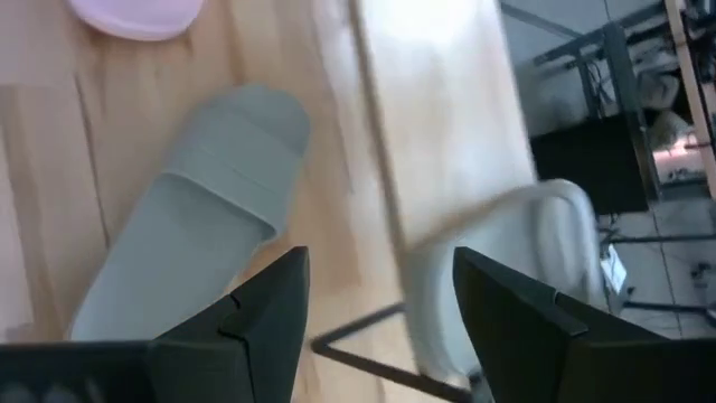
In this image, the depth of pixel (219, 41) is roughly 0.339 m.
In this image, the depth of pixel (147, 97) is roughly 0.293 m.
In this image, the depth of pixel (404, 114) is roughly 0.263 m.
